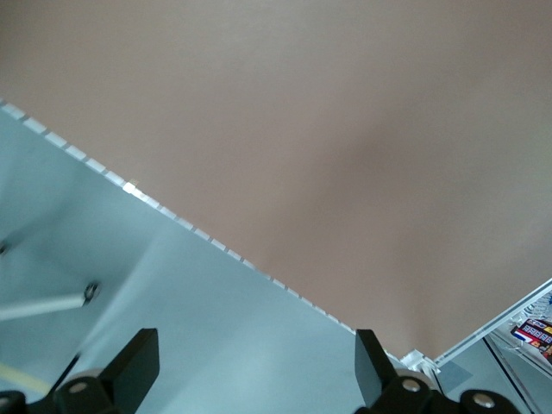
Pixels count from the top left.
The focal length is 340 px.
Operator: Guess how far the spot at (286, 23) is from the lens. Use cm.
Robot: 51.2 centimetres
Operator: Guess how far the spot at (122, 248) is from the lens. Use cm.
Robot: 135.9 centimetres
Operator: Guess how far the spot at (37, 245) is from the lens. Use cm.
Robot: 137.2 centimetres
